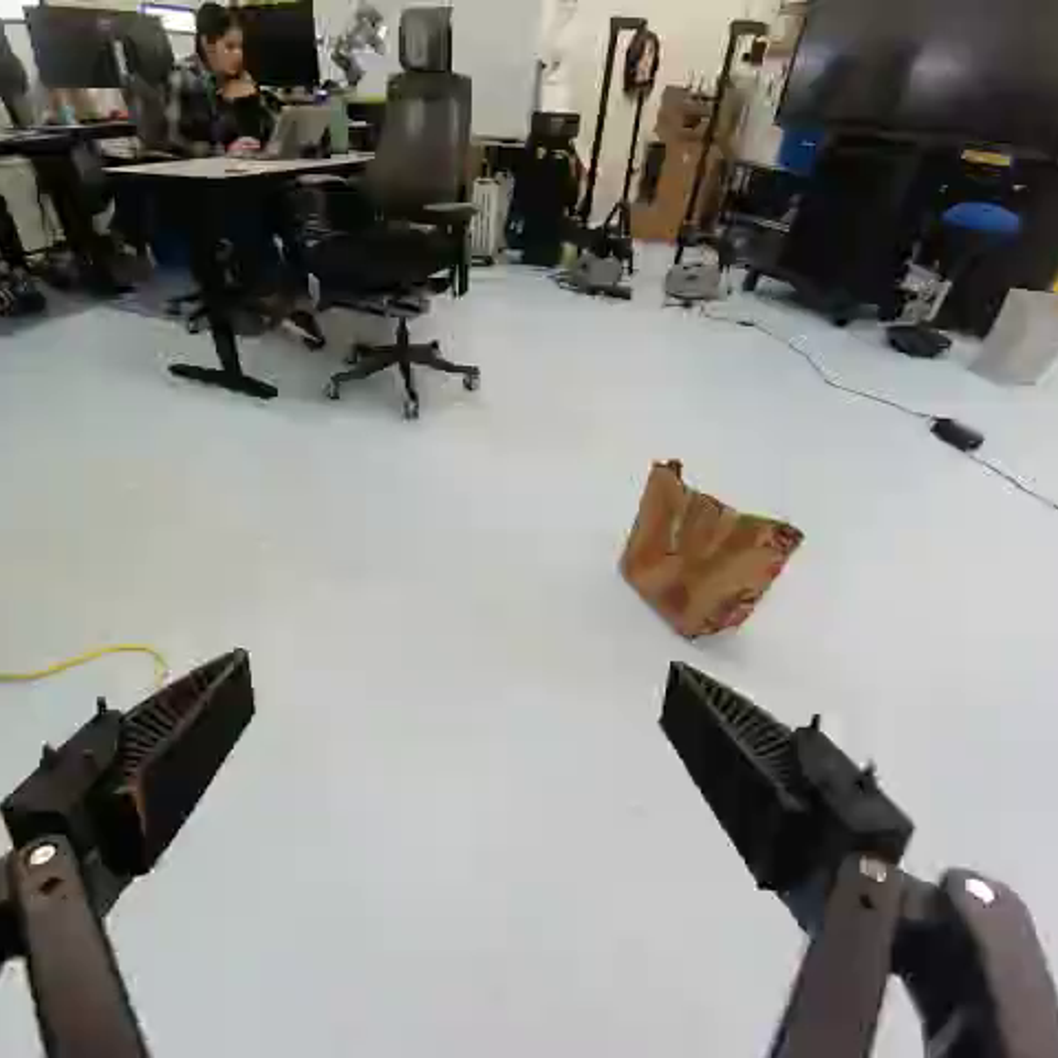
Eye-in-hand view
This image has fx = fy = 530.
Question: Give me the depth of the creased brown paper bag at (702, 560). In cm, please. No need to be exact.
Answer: It's roughly 124 cm from the lens.

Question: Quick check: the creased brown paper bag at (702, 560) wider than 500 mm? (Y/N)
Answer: N

